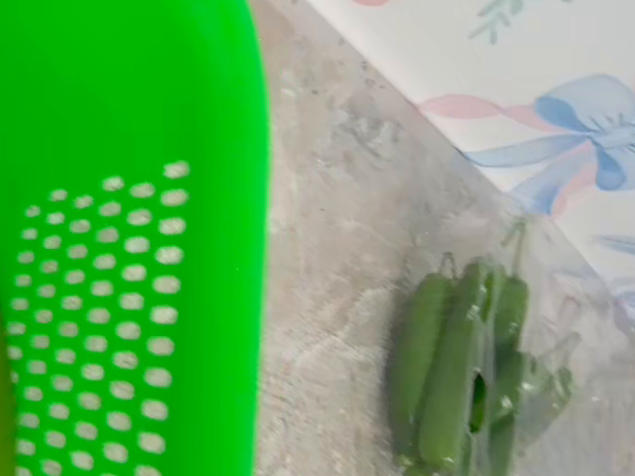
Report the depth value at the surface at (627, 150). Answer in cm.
48.5
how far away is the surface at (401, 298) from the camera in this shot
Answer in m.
0.384
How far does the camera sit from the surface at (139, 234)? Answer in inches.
6.2
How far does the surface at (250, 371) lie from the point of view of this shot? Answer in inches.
5.8
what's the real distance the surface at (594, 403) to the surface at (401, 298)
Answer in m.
0.293
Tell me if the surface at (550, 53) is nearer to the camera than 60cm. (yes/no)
Yes
